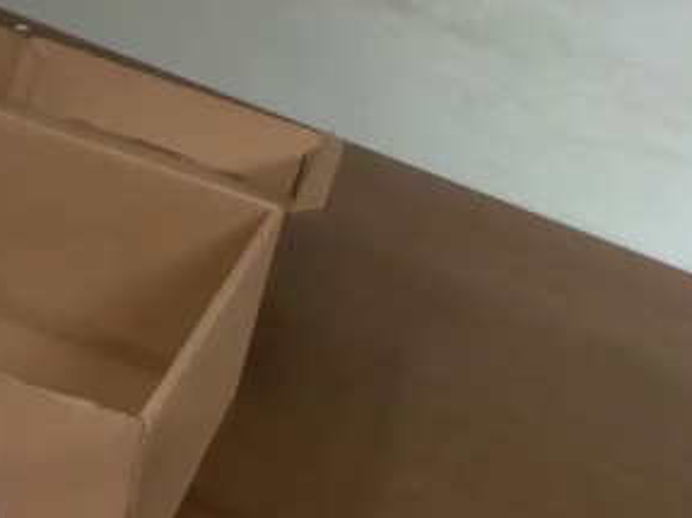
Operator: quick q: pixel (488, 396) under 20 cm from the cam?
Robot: no
